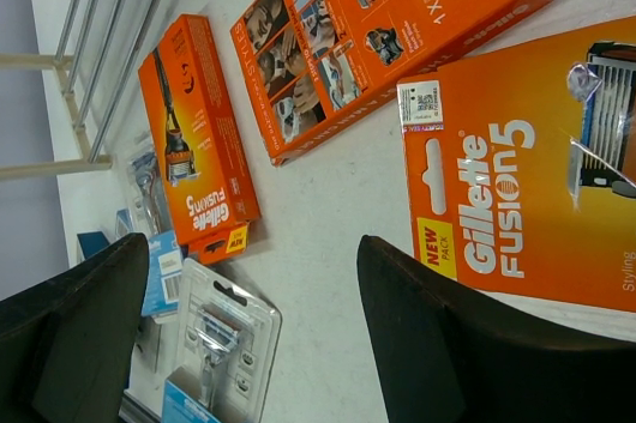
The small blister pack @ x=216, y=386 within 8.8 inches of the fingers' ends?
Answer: No.
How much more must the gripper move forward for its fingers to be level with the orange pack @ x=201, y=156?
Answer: 0.175 metres forward.
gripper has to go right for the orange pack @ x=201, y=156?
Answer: No.
